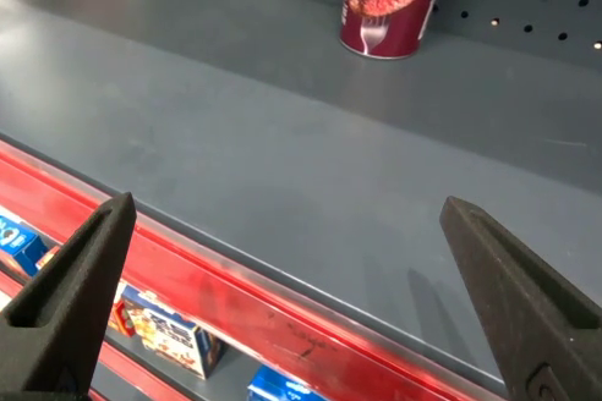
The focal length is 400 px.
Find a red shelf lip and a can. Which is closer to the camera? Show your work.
Red shelf lip: at (390, 386), depth ≈ 15.7 cm
Can: at (384, 23), depth ≈ 30.1 cm
Comparison: 15.7 < 30.1
Closer to the camera: red shelf lip
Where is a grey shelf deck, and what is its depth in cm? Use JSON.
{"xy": [297, 146], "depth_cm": 23.8}
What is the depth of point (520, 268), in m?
0.093
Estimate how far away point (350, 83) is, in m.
0.287
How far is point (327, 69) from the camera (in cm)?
29.9
